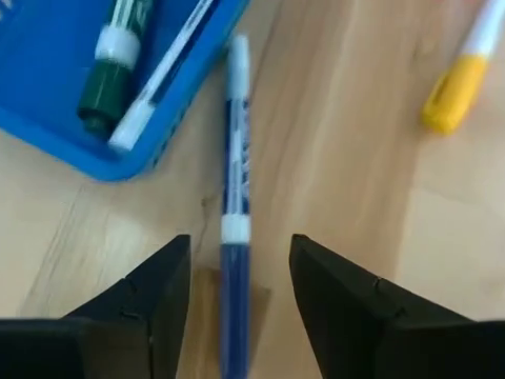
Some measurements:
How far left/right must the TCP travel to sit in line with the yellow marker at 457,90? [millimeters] The side offset from the fingertips to the yellow marker at 457,90 works out to 93 mm right.
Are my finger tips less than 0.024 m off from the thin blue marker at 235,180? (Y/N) N
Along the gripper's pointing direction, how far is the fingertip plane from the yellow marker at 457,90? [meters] Along where the gripper points, the separation between its tips and the yellow marker at 457,90 is 0.052 m.
